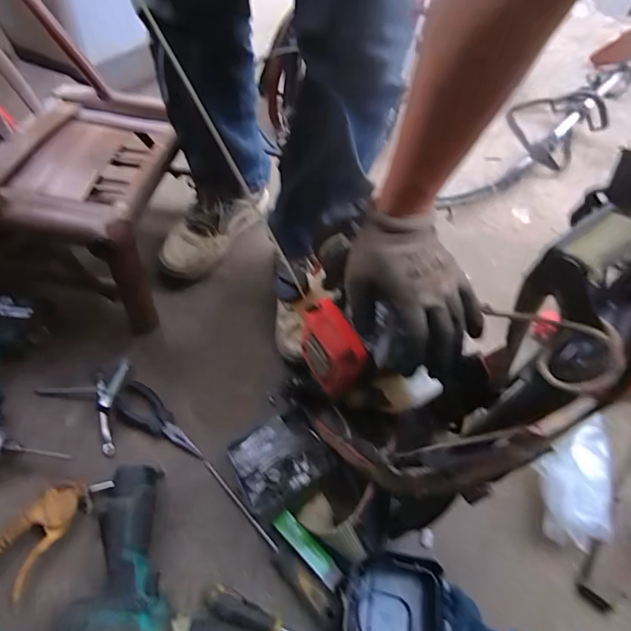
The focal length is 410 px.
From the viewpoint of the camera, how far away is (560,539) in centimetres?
57.6

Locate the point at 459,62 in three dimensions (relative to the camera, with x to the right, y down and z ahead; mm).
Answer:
(99, -177, 289)

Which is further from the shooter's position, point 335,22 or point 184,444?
point 184,444

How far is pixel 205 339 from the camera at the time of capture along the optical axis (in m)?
0.703

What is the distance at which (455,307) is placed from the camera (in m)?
0.402

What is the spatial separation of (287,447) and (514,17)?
0.510 metres

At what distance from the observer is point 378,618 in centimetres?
50.9

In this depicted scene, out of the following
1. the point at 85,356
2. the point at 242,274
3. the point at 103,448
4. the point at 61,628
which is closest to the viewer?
the point at 61,628

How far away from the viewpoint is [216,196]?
70.5 cm

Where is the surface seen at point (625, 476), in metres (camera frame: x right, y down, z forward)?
(0.444, 0.231, 0.638)

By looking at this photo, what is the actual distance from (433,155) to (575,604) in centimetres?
59.1

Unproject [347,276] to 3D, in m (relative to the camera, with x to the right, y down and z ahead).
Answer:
(0.030, -0.039, 0.406)

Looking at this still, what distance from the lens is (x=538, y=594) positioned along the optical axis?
564mm

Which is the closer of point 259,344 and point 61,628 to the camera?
point 61,628

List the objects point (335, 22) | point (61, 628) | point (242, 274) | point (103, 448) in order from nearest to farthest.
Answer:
1. point (335, 22)
2. point (61, 628)
3. point (103, 448)
4. point (242, 274)

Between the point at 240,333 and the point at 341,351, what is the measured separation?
29.3cm

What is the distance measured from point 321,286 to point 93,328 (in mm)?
409

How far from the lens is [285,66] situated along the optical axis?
1.091 meters

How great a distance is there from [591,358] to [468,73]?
20.6cm

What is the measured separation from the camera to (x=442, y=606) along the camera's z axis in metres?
0.509

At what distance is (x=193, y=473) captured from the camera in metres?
0.575

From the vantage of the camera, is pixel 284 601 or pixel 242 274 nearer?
pixel 284 601

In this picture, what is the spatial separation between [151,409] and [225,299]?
23.4cm
